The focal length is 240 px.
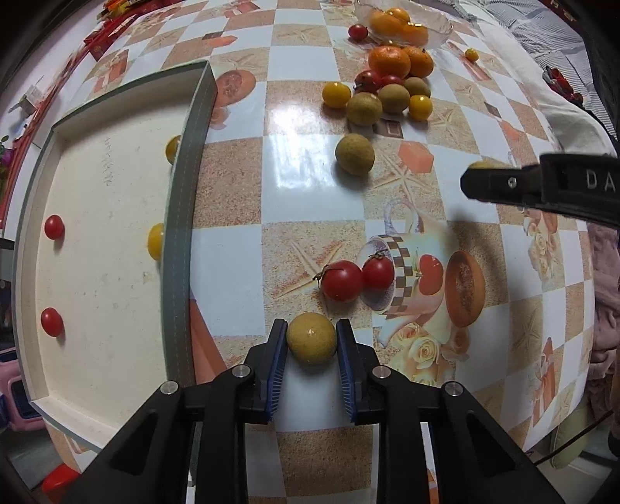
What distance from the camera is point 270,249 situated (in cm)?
13.9

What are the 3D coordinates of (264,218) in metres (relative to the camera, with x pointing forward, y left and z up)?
(0.141, 0.029, 0.028)

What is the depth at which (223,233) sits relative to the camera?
0.454ft

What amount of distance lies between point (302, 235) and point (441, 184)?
0.11 meters

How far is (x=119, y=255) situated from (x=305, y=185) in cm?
13.8

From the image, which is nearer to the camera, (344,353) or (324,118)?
(344,353)

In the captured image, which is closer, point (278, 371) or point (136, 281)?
point (278, 371)

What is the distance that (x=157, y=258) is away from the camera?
117mm

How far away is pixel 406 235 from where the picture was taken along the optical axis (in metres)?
0.15

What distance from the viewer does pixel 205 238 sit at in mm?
137

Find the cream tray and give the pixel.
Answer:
[97, 232]

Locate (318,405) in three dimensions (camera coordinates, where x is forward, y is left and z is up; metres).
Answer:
(0.129, -0.004, -0.086)

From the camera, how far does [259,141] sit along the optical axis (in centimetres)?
14.8

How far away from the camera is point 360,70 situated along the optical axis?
0.548ft

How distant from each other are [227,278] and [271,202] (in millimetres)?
53

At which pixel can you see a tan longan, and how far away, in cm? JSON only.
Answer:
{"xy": [312, 343], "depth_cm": 10.9}

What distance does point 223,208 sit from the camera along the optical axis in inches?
5.53

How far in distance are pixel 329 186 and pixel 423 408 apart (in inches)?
5.17

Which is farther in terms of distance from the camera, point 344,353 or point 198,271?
point 198,271
